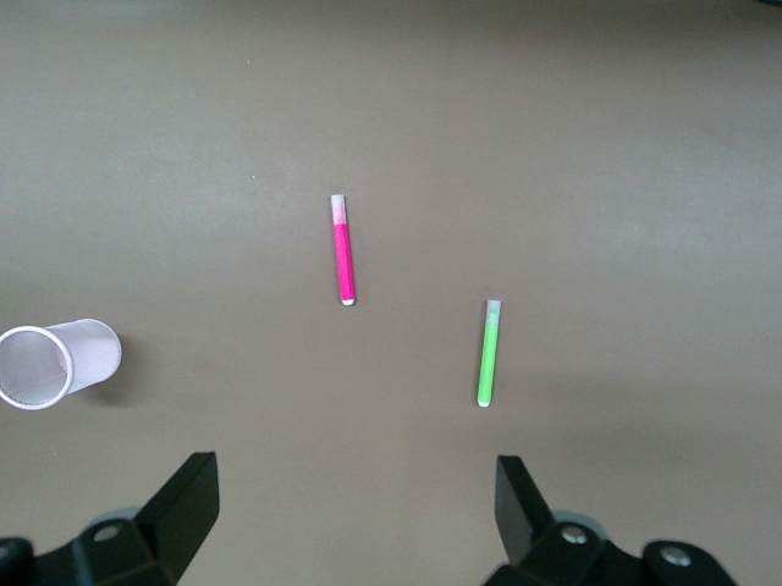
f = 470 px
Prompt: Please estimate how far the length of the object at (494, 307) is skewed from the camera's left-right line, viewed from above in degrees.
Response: 86°

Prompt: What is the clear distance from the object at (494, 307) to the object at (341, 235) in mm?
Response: 159 mm

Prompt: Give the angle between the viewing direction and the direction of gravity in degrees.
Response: 5°

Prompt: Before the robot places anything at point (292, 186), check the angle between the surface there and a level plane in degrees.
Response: 0°

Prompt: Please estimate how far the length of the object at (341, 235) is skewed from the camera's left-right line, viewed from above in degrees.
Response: 84°

